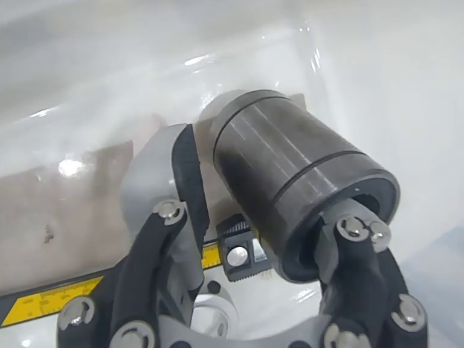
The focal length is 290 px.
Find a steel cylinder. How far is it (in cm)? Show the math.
Pixel: (278, 161)
Endpoints: (244, 213), (340, 136)
Size in pixels = √((340 - 244)² + (213 - 136)²) = 123 px
Actual size ≈ 4.7 cm
Depth = focal length · actual size / size in pixels = 290 · 4.7 / 123 = 11.1 cm
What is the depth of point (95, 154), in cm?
13.9
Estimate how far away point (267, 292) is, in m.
0.185
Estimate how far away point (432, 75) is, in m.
0.198
